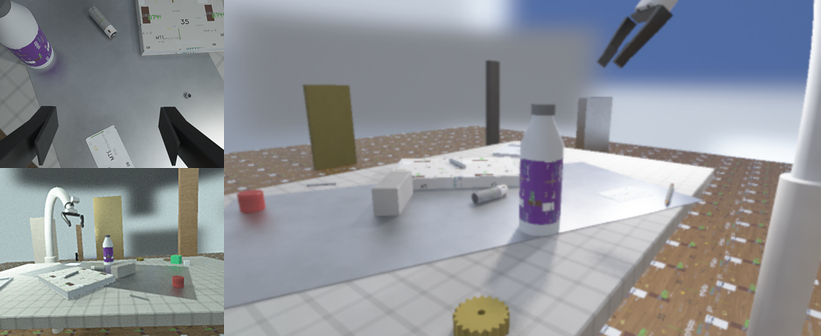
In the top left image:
The card at pixel (108,149) is located 223 mm from the end effector's fingertips.
Measured along the approach axis, the fingertips are short of the bottle at pixel (23,35) by 137 mm.
For alignment with the bottle at pixel (23,35), the direction of travel is left.
Relative to the jaws and in their own frame, the battery at pixel (102,21) is 15 mm to the left, 28 mm up and 267 mm forward.
Right now, the nut at pixel (189,94) is 273 mm from the gripper tips.
In the wrist view, the vertical jog that puts the tool tip in line with the bottle at pixel (23,35) is 27 mm up.
